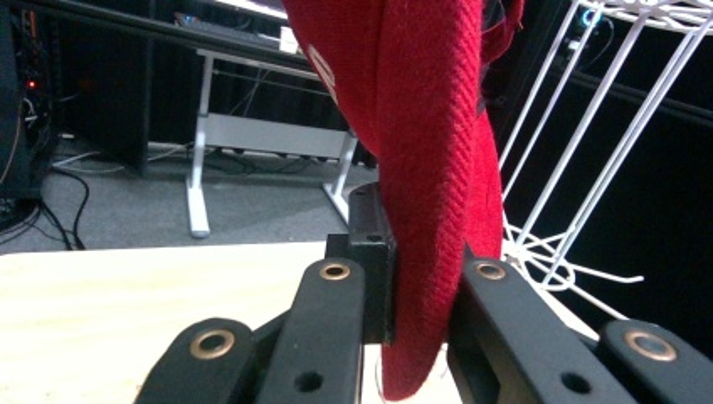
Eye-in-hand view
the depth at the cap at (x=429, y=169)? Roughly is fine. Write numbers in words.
Seven centimetres.
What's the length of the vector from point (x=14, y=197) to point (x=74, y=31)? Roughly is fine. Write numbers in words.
Seventy-one centimetres.
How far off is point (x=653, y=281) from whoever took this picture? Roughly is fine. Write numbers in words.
One hundred nine centimetres.
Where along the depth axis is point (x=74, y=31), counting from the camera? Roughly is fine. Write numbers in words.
One hundred forty-six centimetres.
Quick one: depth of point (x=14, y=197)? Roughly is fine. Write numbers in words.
One hundred twenty-five centimetres.
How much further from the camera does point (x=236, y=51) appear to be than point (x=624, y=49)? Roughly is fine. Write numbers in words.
Seventy-one centimetres.
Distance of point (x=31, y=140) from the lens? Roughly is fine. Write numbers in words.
One hundred thirty-five centimetres.
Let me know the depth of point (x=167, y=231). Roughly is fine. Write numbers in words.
One hundred forty-three centimetres.
